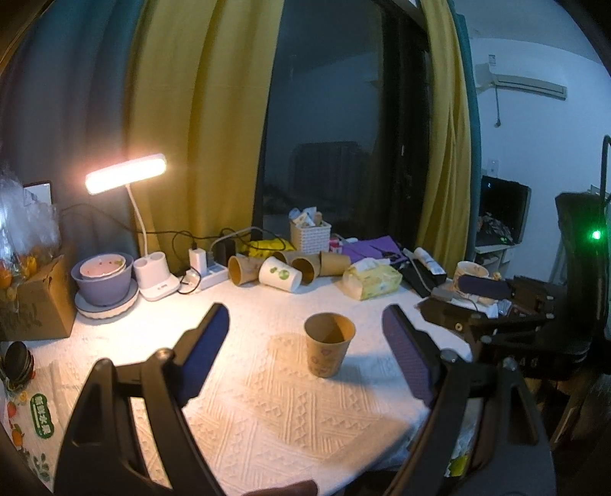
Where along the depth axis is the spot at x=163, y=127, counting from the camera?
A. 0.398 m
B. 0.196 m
A. 0.398 m
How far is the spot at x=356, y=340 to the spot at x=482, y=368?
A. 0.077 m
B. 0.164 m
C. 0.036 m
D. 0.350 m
D. 0.350 m
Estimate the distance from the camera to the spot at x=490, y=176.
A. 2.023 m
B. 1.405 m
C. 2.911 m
B. 1.405 m
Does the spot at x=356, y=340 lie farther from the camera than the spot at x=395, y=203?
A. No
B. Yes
A. No
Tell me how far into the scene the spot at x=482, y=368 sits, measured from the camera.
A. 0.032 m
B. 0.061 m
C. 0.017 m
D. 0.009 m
B. 0.061 m
